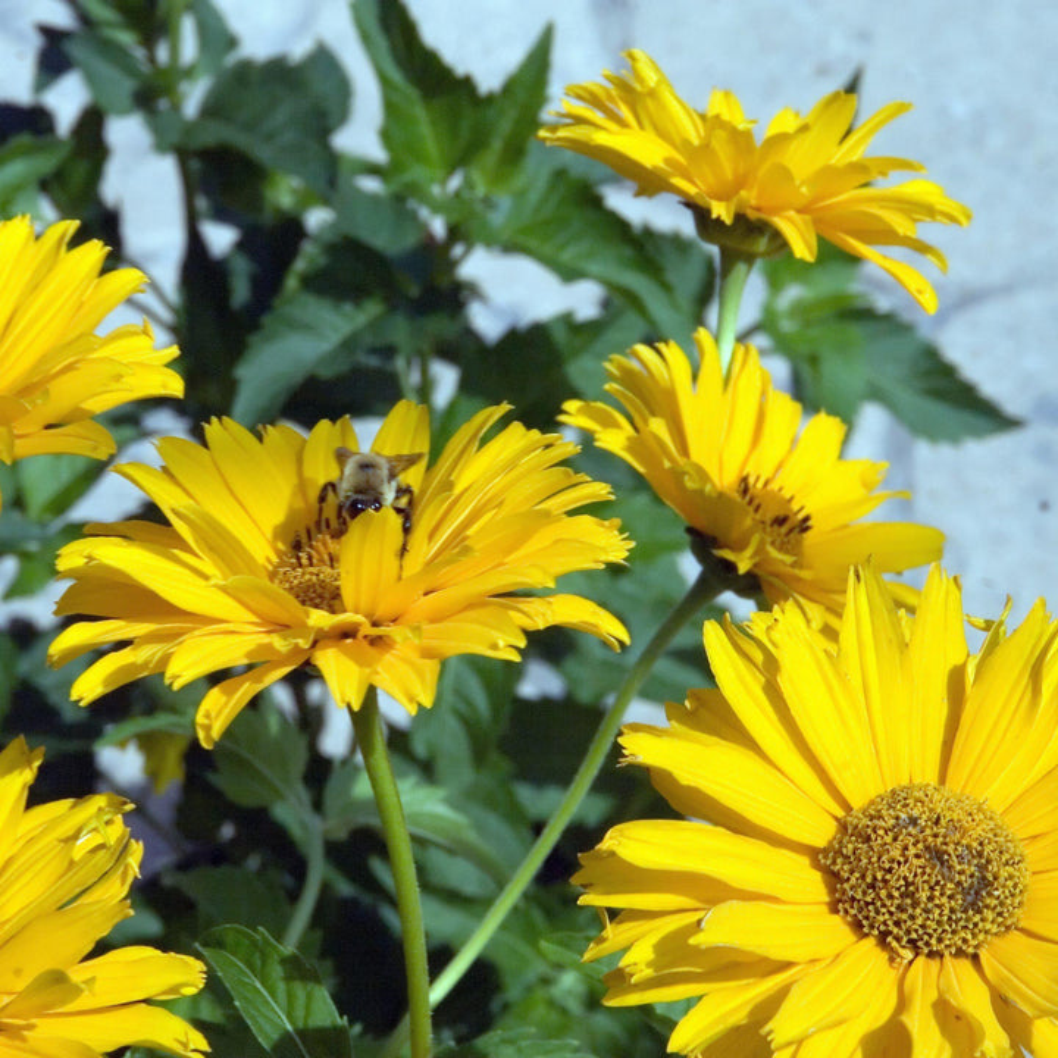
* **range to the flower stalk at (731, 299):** 29.8 centimeters.
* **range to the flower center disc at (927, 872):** 24.6 centimeters.
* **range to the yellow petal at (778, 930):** 23.3 centimeters.
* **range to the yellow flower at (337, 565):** 25.5 centimeters.
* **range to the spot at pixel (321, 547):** 25.8 centimeters.
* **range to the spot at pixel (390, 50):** 35.6 centimeters.
